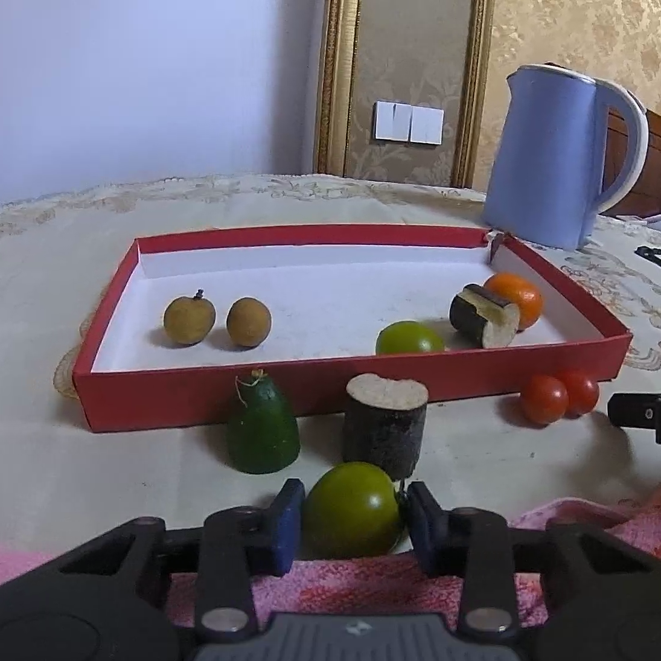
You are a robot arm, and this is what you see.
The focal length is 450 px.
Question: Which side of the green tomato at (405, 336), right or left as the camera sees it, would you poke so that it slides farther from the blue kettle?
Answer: right

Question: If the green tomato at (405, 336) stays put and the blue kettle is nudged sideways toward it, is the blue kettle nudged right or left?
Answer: left

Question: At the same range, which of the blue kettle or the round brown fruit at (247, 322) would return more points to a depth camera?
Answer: the blue kettle

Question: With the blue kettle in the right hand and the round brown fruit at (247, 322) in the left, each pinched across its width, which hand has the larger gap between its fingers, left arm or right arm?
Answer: right arm

